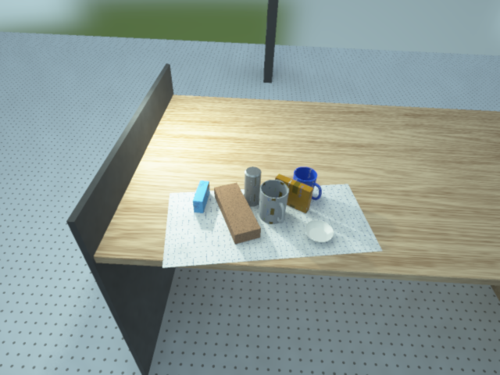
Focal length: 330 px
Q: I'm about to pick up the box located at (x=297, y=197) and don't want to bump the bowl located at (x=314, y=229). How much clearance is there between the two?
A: 5.2 centimeters
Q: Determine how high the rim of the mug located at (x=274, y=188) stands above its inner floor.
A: 10.7 centimeters
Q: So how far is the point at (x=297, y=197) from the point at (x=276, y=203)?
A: 10.9 centimeters
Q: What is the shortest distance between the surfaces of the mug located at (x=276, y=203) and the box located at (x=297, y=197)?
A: 2.4 centimeters
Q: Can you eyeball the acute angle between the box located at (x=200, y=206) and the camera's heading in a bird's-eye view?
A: 5 degrees
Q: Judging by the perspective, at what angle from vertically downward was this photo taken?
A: 49 degrees
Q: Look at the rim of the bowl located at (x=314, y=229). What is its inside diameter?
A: 8.5 centimeters
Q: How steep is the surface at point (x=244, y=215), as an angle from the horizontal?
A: 0 degrees
